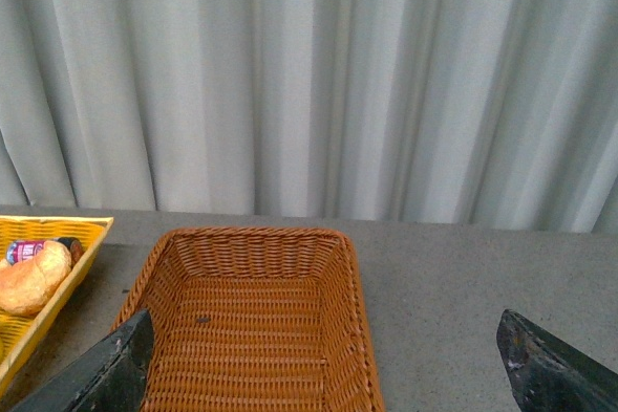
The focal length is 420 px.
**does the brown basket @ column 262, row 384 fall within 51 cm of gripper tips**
Yes

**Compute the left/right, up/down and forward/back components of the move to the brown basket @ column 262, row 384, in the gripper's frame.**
Left: 2.8 cm, then down: 25.8 cm, then forward: 19.2 cm

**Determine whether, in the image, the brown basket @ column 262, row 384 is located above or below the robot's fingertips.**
Below

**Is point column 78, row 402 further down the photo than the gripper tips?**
Yes

